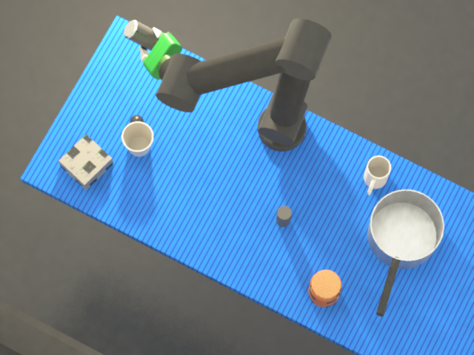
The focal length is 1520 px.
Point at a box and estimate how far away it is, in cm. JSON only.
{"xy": [86, 162], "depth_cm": 422.8}
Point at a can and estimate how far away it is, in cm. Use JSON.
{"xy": [141, 35], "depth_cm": 399.3}
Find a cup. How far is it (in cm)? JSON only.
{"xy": [138, 138], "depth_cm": 430.3}
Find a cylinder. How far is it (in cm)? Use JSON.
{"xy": [284, 216], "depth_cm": 416.3}
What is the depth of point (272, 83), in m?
5.196
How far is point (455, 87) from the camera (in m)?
5.197
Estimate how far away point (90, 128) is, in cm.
431.5
